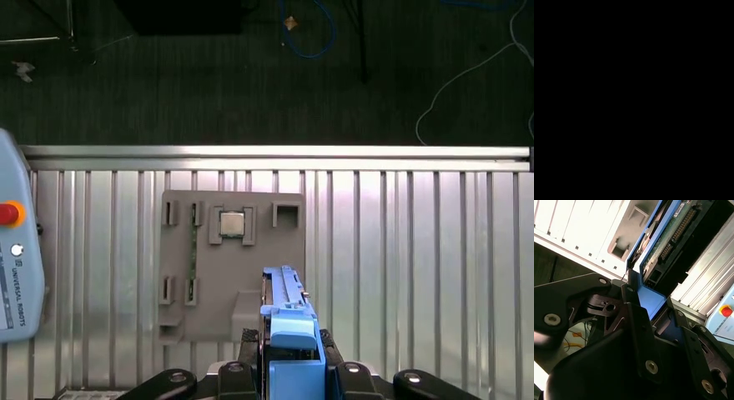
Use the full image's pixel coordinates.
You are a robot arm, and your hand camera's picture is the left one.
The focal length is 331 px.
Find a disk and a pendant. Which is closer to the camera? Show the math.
Disk: pixel (286, 321), depth ~ 12.9 cm
Pendant: pixel (13, 258), depth ~ 44.2 cm
Depths: 12.9 < 44.2
Closer to the camera: disk
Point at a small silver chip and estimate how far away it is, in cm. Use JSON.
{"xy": [232, 223], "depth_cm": 46.3}
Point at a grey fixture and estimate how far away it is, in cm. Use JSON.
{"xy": [232, 276], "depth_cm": 47.4}
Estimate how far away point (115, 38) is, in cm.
130.3
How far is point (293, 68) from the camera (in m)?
1.305
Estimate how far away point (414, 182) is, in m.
0.486
